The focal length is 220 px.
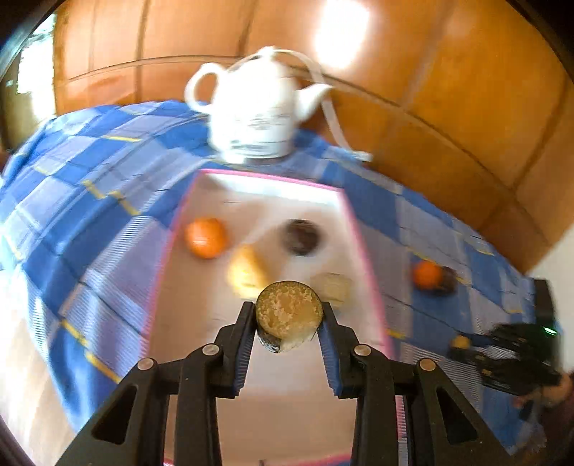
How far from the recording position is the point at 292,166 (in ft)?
1.182

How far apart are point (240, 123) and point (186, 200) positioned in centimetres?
15.4

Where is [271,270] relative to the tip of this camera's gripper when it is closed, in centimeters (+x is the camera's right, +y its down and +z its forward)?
(-1.3, -1.5, 8.5)

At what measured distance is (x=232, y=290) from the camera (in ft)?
0.629

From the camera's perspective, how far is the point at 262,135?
0.981 feet

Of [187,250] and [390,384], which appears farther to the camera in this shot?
[187,250]

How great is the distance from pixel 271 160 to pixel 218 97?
143 mm

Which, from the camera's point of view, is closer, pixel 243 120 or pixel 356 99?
pixel 243 120

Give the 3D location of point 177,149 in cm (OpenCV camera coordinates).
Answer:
(-18.5, -17.2, 31.7)

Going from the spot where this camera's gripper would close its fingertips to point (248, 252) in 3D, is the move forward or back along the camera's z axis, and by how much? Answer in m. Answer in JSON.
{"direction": "forward", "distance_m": 0.055}

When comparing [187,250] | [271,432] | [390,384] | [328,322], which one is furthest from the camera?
[187,250]

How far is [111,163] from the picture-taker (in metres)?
0.252

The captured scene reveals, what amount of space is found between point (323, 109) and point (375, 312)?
1.420 ft

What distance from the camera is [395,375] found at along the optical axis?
0.065 meters

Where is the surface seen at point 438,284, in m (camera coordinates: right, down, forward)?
(0.204, 0.046, 0.241)

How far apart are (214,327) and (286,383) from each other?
73 millimetres

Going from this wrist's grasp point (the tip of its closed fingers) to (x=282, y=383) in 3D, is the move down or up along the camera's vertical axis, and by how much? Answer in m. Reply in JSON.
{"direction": "down", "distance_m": 0.069}

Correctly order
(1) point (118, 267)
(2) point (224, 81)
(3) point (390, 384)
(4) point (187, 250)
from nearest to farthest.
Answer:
(3) point (390, 384), (1) point (118, 267), (4) point (187, 250), (2) point (224, 81)

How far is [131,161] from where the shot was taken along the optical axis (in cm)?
26.9

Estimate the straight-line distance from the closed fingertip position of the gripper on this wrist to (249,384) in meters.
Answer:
0.074

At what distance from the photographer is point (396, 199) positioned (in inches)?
15.32

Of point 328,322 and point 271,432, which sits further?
point 271,432

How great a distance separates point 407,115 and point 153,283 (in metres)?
0.530

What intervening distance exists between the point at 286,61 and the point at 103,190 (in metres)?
0.435

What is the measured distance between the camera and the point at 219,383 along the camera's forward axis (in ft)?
0.207

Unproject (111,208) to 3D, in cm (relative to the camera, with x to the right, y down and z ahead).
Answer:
(-20.9, -4.9, 20.1)

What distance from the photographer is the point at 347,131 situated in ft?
1.414
